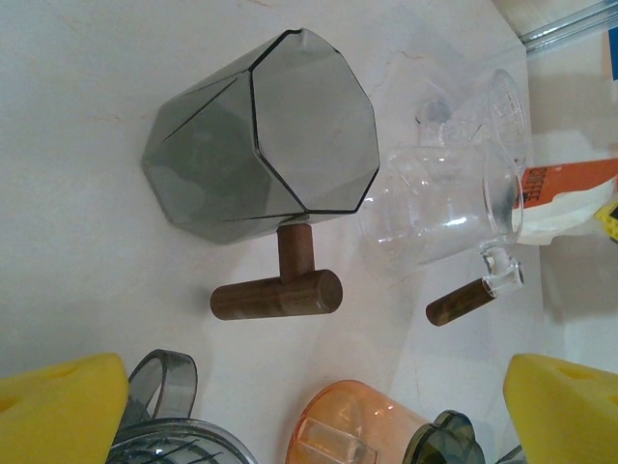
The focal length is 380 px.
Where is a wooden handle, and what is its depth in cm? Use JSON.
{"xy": [473, 295], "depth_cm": 31.2}
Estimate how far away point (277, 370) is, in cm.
25.7
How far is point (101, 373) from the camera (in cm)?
8.5
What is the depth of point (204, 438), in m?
0.131
